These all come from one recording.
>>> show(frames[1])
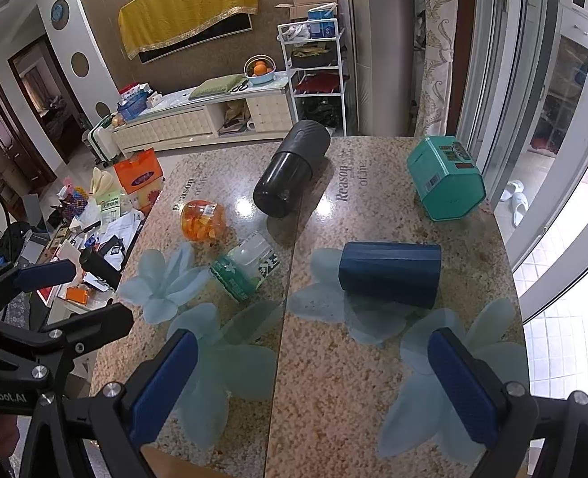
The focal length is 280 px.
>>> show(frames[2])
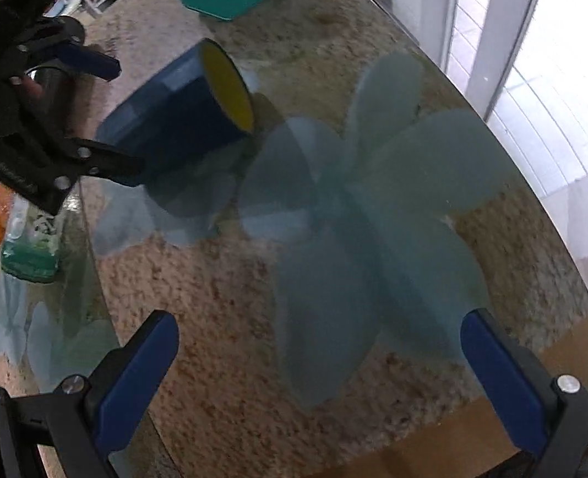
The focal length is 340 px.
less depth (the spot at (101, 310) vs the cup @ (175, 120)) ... the cup @ (175, 120)
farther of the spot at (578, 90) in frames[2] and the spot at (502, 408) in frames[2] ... the spot at (578, 90) in frames[2]
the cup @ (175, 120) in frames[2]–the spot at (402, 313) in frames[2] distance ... 18.5 cm
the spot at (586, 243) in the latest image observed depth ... 34.3 cm
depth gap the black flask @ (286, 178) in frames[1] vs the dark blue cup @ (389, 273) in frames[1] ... 11.8 cm
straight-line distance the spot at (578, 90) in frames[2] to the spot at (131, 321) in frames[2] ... 144.2 cm
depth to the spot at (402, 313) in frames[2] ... 19.5 cm
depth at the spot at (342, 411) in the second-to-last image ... 26.4 cm
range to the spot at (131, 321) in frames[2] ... 24.9 cm
